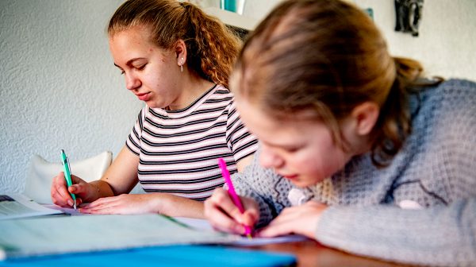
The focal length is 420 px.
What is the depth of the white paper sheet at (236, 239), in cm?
59.0
